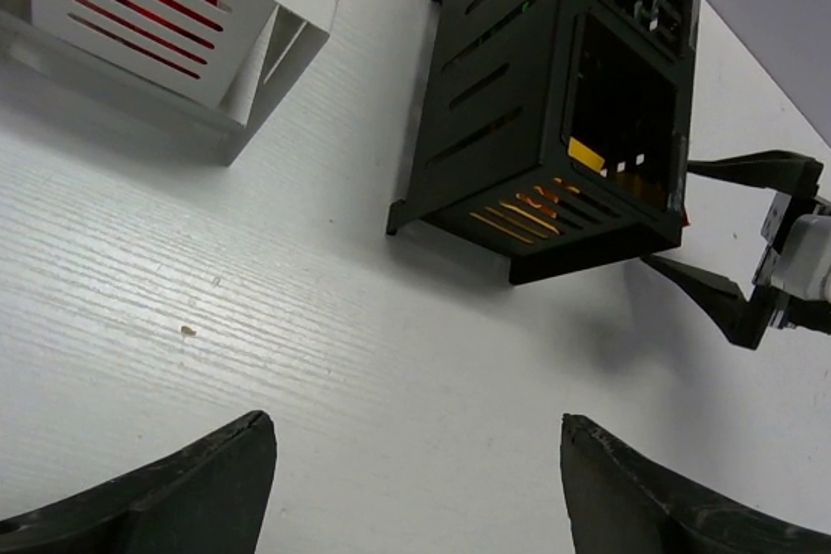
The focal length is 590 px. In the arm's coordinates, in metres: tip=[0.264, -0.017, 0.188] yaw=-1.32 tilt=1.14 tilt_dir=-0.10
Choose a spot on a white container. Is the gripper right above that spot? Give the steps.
White container: at (199, 66)
Spot straight below the gripper: (214, 433)
Error right in the picture: about -0.031 m
Error up in the picture: about 0.152 m
Picture right, in the arm's axes = (cos(yaw), sin(yaw)) = (cos(-1.32), sin(-1.32)) = (0.248, -0.969)
Picture up, in the arm's axes = (-sin(yaw), cos(yaw)) = (0.969, 0.248)
Move = error right * picture right + error up * picture up = -0.031 * (0.248, -0.969) + 0.152 * (0.969, 0.248) = (0.140, 0.068) m
New position = tip + move = (0.264, -0.017) + (0.140, 0.068) = (0.404, 0.051) m
Length of the move = sqrt(0.140^2 + 0.068^2) = 0.156 m
Lined up (within 0.02 m)? 0.156 >= 0.02, so no
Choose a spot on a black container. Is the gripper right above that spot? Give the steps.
Black container: at (553, 151)
Spot straight below the gripper: (214, 433)
Error right in the picture: about 0.099 m
Error up in the picture: about 0.121 m
Picture right, in the arm's axes = (cos(yaw), sin(yaw)) = (cos(-1.32), sin(-1.32)) = (0.248, -0.969)
Picture up, in the arm's axes = (-sin(yaw), cos(yaw)) = (0.969, 0.248)
Move = error right * picture right + error up * picture up = 0.099 * (0.248, -0.969) + 0.121 * (0.969, 0.248) = (0.142, -0.066) m
New position = tip + move = (0.264, -0.017) + (0.142, -0.066) = (0.406, -0.083) m
Length of the move = sqrt(0.142^2 + (-0.066)^2) = 0.157 m
Lined up (within 0.02 m)? 0.157 >= 0.02, so no
